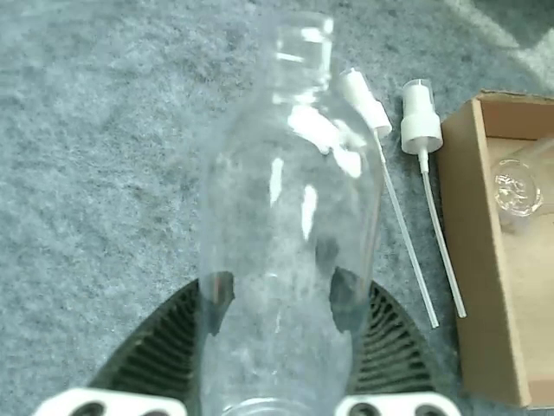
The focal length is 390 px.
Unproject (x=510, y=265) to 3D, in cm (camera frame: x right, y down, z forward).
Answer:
(13.1, 3.4, 23.1)

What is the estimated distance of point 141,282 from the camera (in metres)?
0.190

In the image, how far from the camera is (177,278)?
0.636ft

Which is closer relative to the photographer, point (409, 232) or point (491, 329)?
point (491, 329)

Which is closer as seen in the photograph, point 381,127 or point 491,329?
point 491,329

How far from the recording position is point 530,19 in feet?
0.937

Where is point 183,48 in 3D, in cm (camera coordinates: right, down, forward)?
(-6.0, -9.2, 22.5)

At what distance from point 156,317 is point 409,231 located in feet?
0.509

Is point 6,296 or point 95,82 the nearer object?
point 6,296

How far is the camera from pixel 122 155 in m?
0.204

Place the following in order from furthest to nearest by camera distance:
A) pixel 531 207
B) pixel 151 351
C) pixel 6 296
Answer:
pixel 531 207, pixel 6 296, pixel 151 351

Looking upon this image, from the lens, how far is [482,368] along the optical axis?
0.633ft

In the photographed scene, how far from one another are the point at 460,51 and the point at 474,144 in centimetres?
9.9

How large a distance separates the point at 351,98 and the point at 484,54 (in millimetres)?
116

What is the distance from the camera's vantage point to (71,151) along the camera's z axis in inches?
7.81

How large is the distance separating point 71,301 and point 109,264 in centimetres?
2.3

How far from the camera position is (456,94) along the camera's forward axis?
0.840 feet

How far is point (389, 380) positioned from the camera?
0.330ft

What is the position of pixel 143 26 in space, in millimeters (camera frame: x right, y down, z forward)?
(-82, -104, 223)

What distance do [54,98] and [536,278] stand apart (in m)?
0.288

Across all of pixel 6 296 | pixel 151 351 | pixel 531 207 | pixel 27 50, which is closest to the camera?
pixel 151 351

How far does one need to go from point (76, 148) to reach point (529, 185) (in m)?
0.264

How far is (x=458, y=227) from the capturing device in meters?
0.213
